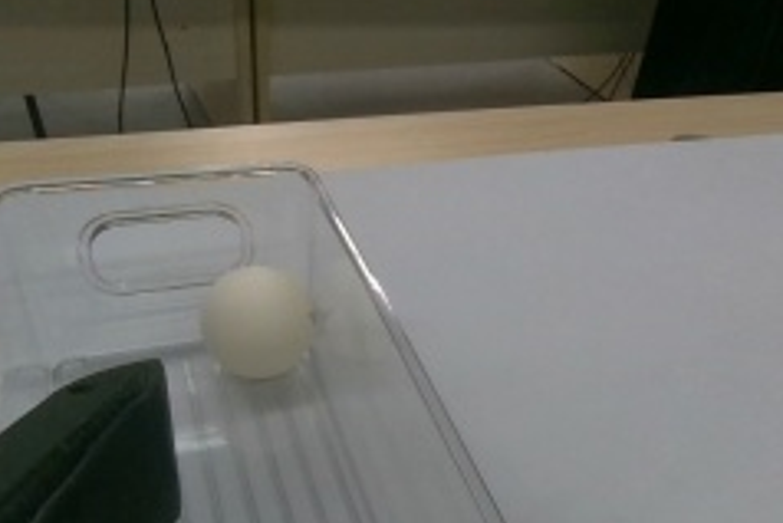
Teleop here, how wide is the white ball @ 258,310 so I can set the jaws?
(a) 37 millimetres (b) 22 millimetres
(a)
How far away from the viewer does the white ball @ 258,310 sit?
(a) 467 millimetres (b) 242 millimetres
(b)
